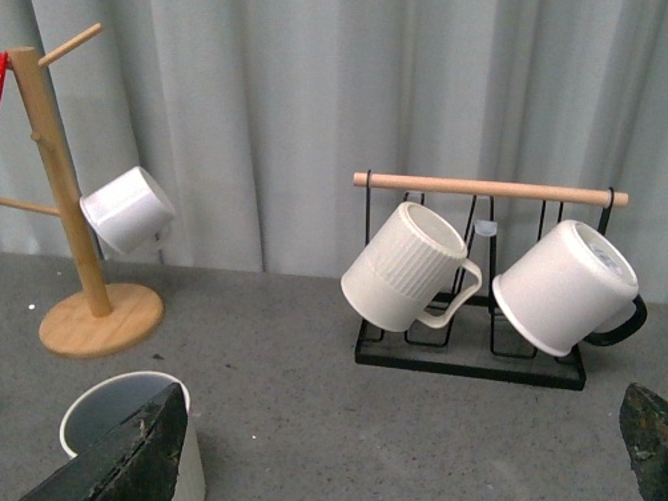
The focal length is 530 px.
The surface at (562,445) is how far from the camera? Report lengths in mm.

435 mm.

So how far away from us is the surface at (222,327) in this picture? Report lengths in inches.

23.5 in.

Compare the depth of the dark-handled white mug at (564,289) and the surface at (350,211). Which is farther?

The surface at (350,211).

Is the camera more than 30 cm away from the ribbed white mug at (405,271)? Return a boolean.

True

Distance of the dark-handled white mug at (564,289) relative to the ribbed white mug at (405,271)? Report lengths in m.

0.132 m.

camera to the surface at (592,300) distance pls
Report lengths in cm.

41.9 cm.

